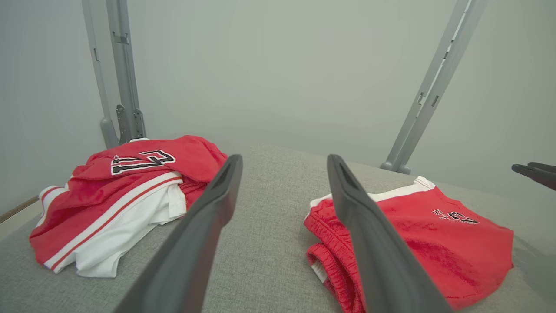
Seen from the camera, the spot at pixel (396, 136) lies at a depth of 0.736 m.
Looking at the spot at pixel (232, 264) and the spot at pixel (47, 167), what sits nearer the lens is the spot at pixel (232, 264).
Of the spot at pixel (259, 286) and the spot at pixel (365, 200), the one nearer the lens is the spot at pixel (365, 200).
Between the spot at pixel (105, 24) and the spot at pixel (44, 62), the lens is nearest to the spot at pixel (44, 62).
